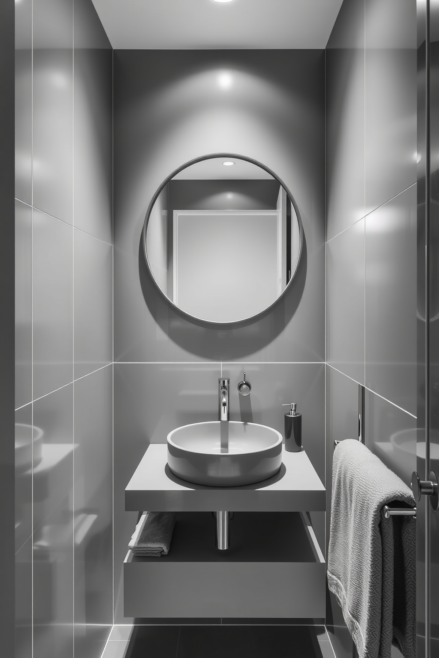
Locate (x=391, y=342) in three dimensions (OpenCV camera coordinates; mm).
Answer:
(445, 34, 1147)

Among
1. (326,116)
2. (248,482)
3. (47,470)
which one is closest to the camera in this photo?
(47,470)

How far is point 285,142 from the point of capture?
76.2 inches

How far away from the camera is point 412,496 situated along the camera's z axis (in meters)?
0.98

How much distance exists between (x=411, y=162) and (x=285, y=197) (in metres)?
0.95

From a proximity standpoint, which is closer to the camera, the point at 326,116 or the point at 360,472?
the point at 360,472

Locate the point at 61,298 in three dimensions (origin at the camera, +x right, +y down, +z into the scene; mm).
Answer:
(-474, -92, 1332)

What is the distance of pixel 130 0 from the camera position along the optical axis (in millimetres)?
1627

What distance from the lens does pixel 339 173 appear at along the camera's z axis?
5.53 feet

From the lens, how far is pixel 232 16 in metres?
1.71

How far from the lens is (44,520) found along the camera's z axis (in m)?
1.20

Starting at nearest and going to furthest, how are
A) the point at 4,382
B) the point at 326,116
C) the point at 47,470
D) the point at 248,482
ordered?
the point at 4,382 → the point at 47,470 → the point at 248,482 → the point at 326,116

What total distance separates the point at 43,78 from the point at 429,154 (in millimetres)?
998

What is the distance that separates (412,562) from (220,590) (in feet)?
2.58

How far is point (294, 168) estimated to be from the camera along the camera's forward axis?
6.37ft

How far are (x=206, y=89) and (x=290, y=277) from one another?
0.89 meters

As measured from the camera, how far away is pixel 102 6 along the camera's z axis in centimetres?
167

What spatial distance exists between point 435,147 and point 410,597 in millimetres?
922

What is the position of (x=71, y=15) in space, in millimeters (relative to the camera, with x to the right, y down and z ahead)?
(-471, -1000, 1415)

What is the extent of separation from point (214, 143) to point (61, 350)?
45.2 inches

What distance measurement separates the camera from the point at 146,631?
1.92m

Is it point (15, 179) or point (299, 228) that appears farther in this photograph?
point (299, 228)

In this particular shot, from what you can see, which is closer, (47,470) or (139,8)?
(47,470)
